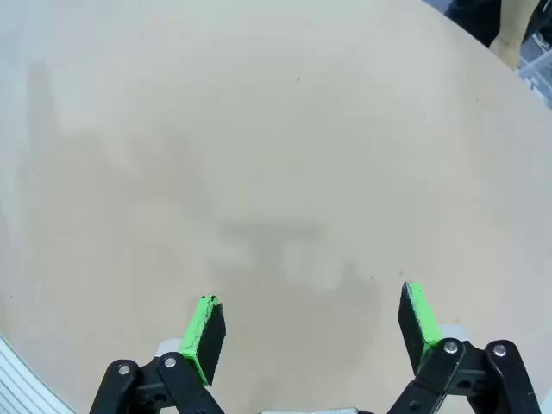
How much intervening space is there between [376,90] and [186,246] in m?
0.226

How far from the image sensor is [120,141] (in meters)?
0.250

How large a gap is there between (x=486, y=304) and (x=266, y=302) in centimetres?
23.3

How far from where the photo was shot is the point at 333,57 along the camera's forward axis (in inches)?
10.78

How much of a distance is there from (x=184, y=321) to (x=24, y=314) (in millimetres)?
176

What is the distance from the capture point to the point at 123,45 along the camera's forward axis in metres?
0.259

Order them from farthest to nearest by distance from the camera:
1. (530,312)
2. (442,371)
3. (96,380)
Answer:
(530,312), (96,380), (442,371)

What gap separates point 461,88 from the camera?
0.286 meters

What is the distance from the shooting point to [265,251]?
0.252m

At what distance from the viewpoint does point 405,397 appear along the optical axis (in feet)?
0.211

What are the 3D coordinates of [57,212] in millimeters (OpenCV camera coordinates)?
(-204, -1, 238)

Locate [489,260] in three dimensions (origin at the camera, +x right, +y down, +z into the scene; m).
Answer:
(0.224, 0.050, 0.270)

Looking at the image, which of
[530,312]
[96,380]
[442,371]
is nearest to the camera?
[442,371]

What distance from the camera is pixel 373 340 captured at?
9.93 inches

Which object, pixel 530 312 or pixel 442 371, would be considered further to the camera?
pixel 530 312

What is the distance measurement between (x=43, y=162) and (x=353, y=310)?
32.4 cm

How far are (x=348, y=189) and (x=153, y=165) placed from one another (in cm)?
16.8

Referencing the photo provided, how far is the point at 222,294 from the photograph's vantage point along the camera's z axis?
0.245 m

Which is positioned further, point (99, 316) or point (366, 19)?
point (366, 19)

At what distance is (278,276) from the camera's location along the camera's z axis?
251 millimetres

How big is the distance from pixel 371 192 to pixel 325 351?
0.473 feet

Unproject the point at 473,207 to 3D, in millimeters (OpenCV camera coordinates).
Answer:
(200, -6, 273)
